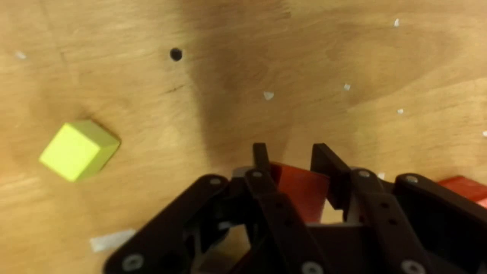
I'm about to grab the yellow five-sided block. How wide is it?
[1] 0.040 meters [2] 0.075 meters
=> 1
